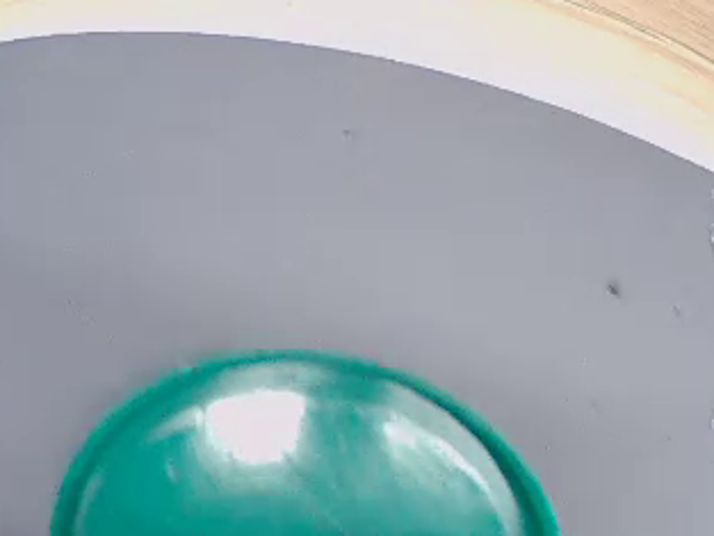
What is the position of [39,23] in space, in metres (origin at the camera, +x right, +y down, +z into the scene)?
(-0.069, -0.058, 0.104)

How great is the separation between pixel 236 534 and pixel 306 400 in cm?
2.4

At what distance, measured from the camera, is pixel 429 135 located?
0.320 feet

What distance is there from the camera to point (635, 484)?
92 millimetres

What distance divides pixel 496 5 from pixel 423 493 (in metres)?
0.082

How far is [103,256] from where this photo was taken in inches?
3.83

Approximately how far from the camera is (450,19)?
0.328 feet

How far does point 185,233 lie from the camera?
0.097 metres

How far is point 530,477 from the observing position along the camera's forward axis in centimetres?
8.7

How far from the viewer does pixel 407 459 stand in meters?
0.089

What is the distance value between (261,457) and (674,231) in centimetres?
7.5

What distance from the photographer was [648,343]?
0.308ft

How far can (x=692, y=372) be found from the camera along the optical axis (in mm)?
93

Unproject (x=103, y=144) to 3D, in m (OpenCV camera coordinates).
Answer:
(-0.043, -0.023, 0.099)

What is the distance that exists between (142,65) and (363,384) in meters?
0.068

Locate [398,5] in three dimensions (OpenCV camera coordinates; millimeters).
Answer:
(6, -47, 101)

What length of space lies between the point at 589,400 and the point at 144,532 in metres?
0.073

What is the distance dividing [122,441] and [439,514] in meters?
0.049
